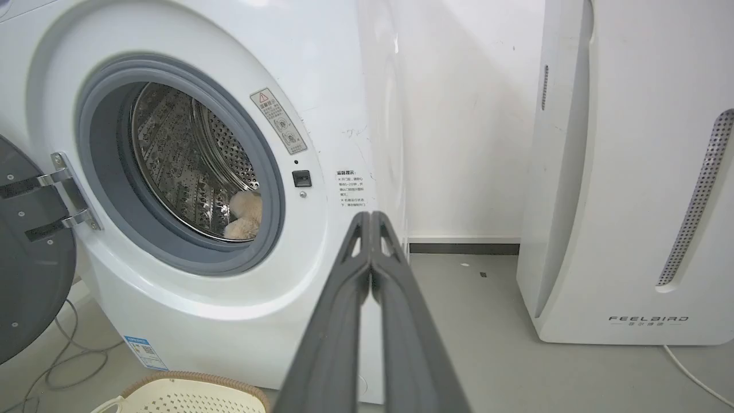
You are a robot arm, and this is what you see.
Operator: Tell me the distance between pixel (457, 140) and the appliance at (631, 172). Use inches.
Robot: 16.5 in
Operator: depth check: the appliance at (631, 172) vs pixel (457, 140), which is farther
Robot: pixel (457, 140)
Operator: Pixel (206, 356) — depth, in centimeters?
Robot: 56.6 cm
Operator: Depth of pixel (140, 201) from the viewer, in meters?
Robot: 0.506 m
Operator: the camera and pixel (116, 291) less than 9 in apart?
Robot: no
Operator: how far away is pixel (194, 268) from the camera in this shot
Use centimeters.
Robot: 47.9 cm
